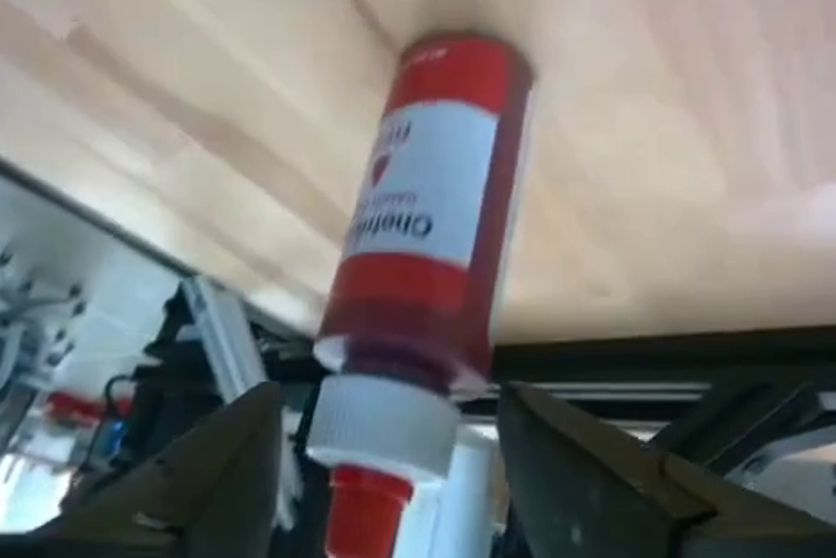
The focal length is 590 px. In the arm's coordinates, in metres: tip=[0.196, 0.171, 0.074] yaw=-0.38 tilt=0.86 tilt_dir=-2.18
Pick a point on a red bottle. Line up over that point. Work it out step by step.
Red bottle: at (418, 263)
Going straight down, the gripper lands at: (405, 417)
Offset right in the image: about -0.004 m
Offset up in the image: about 0.013 m
Image right, in the arm's axes = (cos(yaw), sin(yaw)) = (cos(-0.38), sin(-0.38)) = (0.929, -0.371)
Image up, in the arm's axes = (-sin(yaw), cos(yaw)) = (0.371, 0.929)
Move = offset right * image right + offset up * image up = -0.004 * (0.929, -0.371) + 0.013 * (0.371, 0.929) = (0.001, 0.014) m
Goal = tip + move = (0.196, 0.171) + (0.001, 0.014) = (0.197, 0.185) m
Distance to move = sqrt(0.001^2 + 0.014^2) = 0.014 m
Lined up before moving (within 0.02 m)? 0.014 < 0.02, so yes
